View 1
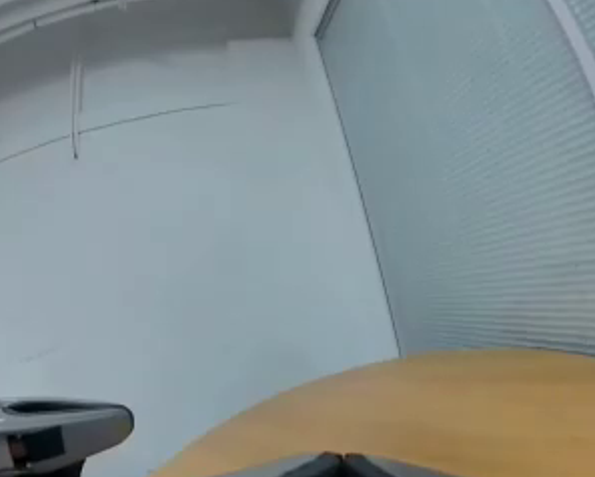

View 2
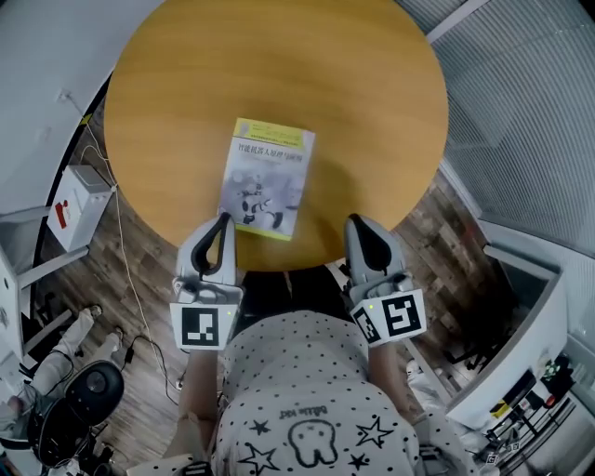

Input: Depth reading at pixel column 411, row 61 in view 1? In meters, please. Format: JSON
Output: {"value_m": 0.99}
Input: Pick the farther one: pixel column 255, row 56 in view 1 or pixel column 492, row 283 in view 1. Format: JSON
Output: {"value": "pixel column 255, row 56 in view 1"}
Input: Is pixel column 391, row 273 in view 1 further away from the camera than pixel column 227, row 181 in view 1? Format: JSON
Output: {"value": false}
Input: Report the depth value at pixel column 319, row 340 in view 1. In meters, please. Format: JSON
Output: {"value_m": 1.56}
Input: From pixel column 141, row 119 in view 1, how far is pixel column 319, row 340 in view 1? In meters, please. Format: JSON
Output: {"value_m": 1.60}
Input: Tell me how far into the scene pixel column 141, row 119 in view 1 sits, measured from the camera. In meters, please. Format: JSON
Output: {"value_m": 1.68}
